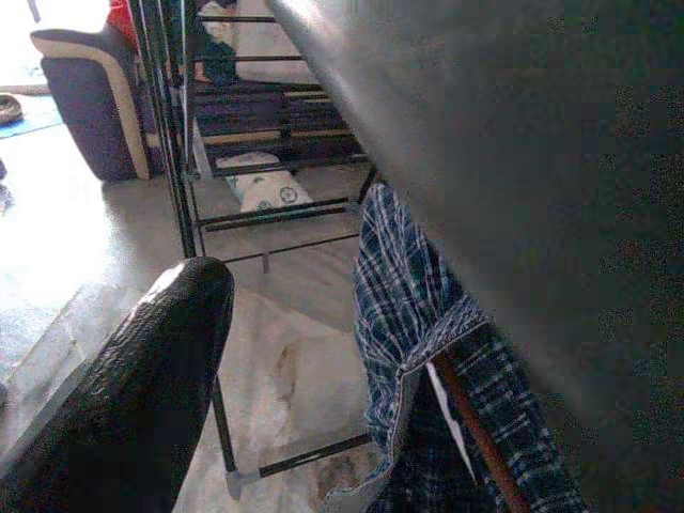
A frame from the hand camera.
Measured in 3D, the distance from the spot at pixel (484, 229) to the spot at pixel (25, 388) is 97.3 cm.
Judging by eye, the spot at pixel (484, 229) is 7.6 cm from the camera.
The real-world distance between the spot at pixel (332, 370) and the spot at pixel (644, 407) is approximately 86.0 cm.
Of the two, the spot at pixel (25, 388) and the spot at pixel (117, 408), the one nearest the camera is the spot at pixel (117, 408).
Seen from the camera, the spot at pixel (644, 407) lies at a depth of 6.5 cm.
The camera's distance to the spot at pixel (332, 370) comes out to 89.4 cm.
Of the two, the spot at pixel (179, 216) and the spot at pixel (668, 327), the farther is the spot at pixel (179, 216).
